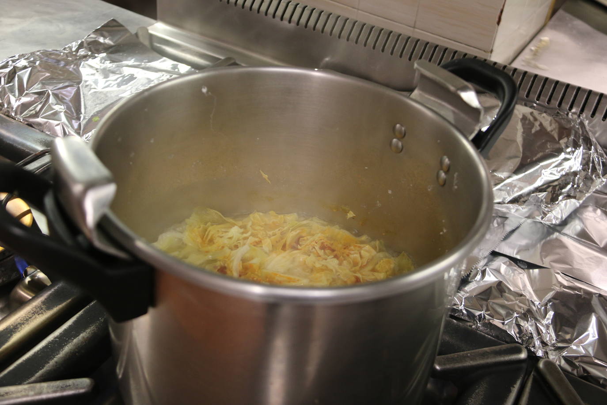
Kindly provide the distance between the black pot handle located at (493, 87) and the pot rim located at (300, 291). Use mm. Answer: 298mm
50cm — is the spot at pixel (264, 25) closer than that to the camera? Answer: No
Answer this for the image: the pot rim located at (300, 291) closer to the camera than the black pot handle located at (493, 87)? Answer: Yes
